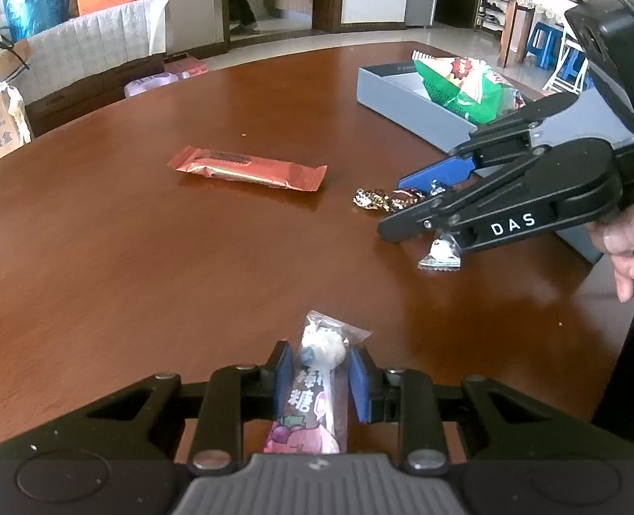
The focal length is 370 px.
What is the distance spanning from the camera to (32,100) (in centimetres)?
117.7

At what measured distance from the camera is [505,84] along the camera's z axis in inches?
11.05

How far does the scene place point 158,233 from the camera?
0.754ft

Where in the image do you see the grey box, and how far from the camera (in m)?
(389,87), 0.329 m

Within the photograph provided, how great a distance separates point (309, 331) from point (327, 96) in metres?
0.321

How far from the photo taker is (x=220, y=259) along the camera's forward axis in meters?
0.217

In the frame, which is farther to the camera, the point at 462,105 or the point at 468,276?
the point at 462,105

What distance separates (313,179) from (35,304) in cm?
21.5

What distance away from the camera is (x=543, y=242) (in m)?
0.244

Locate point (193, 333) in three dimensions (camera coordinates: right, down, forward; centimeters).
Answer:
(-6.5, 4.0, 18.1)

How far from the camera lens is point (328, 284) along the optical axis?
208 mm

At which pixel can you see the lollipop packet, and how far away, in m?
[310,387], 0.143 m

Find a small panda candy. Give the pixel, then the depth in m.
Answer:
(441, 254), 0.207 m

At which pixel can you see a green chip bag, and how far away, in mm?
(462, 87), 312 mm

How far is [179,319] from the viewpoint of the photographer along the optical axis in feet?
0.610

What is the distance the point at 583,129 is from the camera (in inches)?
5.65

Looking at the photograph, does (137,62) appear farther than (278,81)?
Yes

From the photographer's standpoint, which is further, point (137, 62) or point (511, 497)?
point (137, 62)

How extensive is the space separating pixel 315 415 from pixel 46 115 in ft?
6.162

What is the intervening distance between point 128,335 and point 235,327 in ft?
0.201

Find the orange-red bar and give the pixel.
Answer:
[247, 170]

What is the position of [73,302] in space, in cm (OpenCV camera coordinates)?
(-15.1, 2.7, 18.8)
